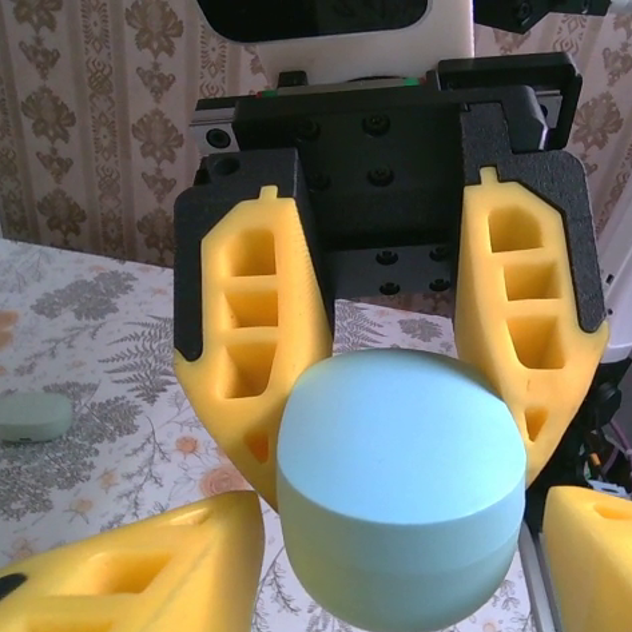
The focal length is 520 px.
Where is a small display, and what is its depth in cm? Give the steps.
Position in the image: (261, 20)
Edges: (209, 21), (416, 21)
Size in pixels = 416 - 209 = 207 px
Actual size ≈ 3.8 cm
Depth = focal length · actual size / size in pixels = 520 · 3.8 / 207 = 9.5 cm
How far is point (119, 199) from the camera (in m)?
0.736
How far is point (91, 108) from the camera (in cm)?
67.3
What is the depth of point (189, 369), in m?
0.100
